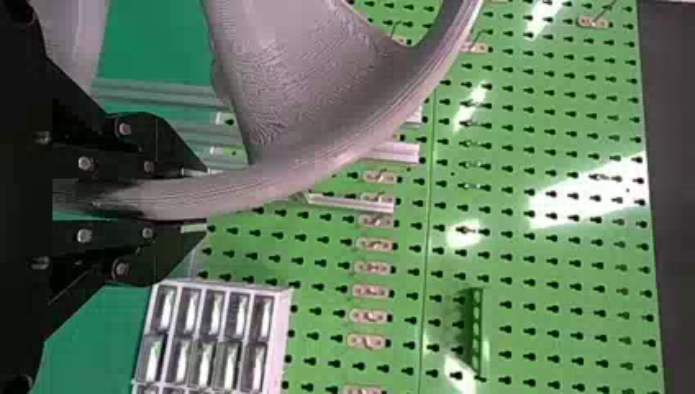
depth to pixel (354, 350) - 70.9 cm
pixel (641, 237) distance from lens - 76.2 cm
measured depth of pixel (318, 225) - 75.8 cm
pixel (595, 18) z distance from camera - 85.8 cm
pixel (318, 225) ↔ pixel (610, 119) distance - 72.9 cm
